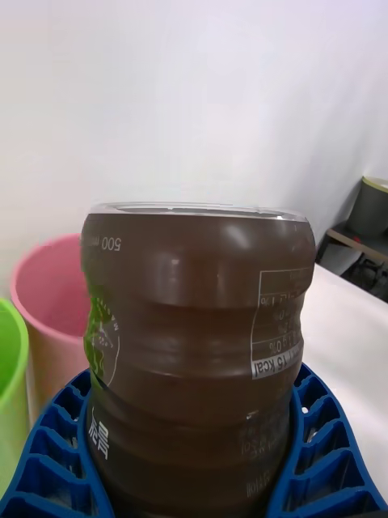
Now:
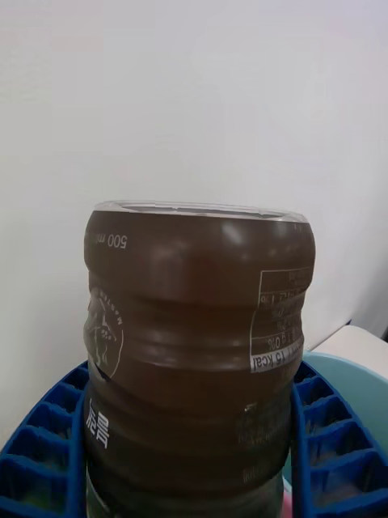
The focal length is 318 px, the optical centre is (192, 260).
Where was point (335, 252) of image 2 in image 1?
[244, 164]
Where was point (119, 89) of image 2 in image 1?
out of view
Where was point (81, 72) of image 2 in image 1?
out of view
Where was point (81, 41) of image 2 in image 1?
out of view
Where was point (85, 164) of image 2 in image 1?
[44, 47]
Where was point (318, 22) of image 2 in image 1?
out of view
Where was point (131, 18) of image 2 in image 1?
out of view
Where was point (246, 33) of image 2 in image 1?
out of view
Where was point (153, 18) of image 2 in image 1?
out of view
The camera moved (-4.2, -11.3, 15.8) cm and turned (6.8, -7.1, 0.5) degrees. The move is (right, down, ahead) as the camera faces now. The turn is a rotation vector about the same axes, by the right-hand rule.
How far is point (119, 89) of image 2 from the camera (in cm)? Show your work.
Same point in image 1: out of view, so can't triangulate
Estimated depth ≈ 19.2 cm
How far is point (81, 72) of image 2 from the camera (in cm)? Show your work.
Same point in image 1: out of view, so can't triangulate
Estimated depth ≈ 17.5 cm
